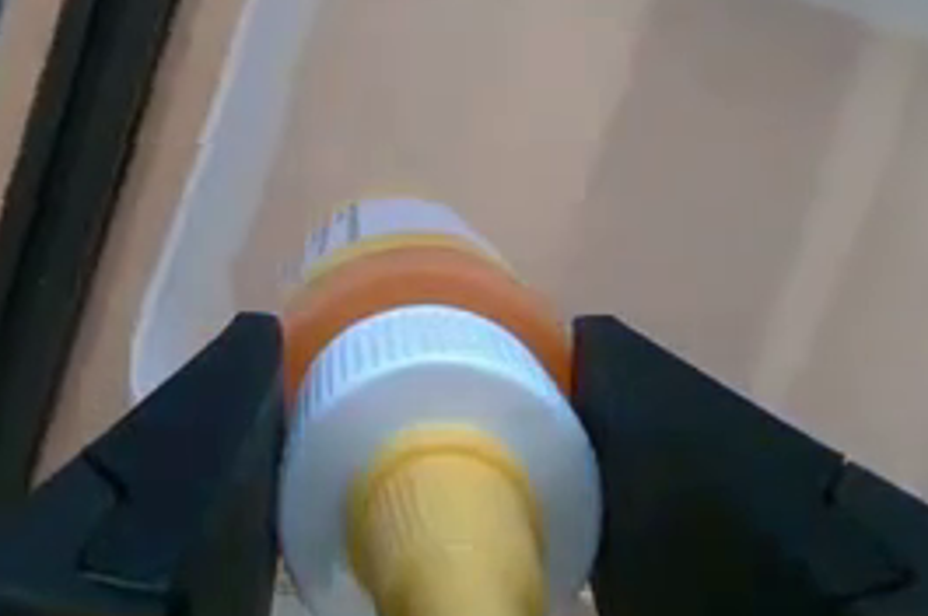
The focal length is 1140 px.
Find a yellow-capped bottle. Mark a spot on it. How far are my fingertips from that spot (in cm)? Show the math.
Where the fingertips would meet: pixel (420, 366), depth: about 11.0 cm
Yellow-capped bottle: pixel (411, 421), depth: about 9.0 cm
Forward = object depth - fingertip depth = 9.0 - 11.0 = -2.0 cm
Right of the fingertips: about -0.2 cm
Down from the fingertips: about 0.1 cm
Straight-line distance = sqrt(forward^2 + right^2 + down^2) = sqrt((-2.0)^2 + (-0.2)^2 + 0.1^2) = 2.0 cm
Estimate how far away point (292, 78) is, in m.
0.252
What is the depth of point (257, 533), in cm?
8.4
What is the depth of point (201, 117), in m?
0.252
